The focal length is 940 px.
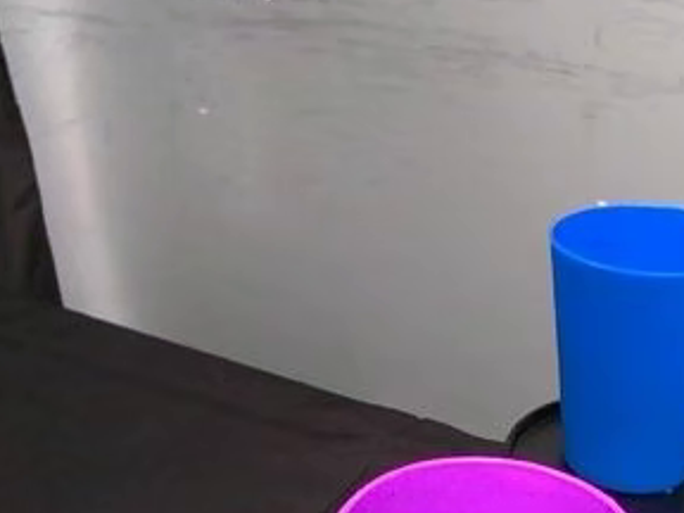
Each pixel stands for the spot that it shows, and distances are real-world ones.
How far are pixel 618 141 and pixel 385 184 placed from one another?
216 mm

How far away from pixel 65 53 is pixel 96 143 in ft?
0.314

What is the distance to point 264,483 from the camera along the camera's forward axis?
470 millimetres

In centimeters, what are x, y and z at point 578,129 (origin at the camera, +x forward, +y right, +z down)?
(71.3, 18.2, -9.7)

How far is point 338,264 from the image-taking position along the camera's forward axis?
892 mm

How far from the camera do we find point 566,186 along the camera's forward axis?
733 mm

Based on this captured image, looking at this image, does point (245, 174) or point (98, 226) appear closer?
point (245, 174)

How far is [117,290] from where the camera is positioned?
1.087 metres

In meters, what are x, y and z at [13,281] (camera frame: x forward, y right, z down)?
(0.965, -0.329, 0.026)

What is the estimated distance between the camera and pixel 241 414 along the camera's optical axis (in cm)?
53.1

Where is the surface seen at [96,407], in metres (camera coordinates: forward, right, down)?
(0.544, -0.140, 0.087)

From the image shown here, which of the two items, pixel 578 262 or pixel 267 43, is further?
pixel 267 43

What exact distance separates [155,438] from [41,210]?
0.521m

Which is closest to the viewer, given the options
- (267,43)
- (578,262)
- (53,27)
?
(578,262)

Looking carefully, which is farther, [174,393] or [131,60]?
[131,60]

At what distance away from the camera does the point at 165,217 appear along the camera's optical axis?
1001mm

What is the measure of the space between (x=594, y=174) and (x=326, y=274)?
29.3cm

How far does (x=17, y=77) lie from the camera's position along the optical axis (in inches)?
41.22

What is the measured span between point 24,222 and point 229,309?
0.221 metres

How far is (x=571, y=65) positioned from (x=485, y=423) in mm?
342

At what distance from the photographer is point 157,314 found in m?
1.064

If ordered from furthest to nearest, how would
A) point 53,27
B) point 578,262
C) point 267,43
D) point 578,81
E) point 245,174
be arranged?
1. point 53,27
2. point 245,174
3. point 267,43
4. point 578,81
5. point 578,262

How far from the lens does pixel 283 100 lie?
862 mm
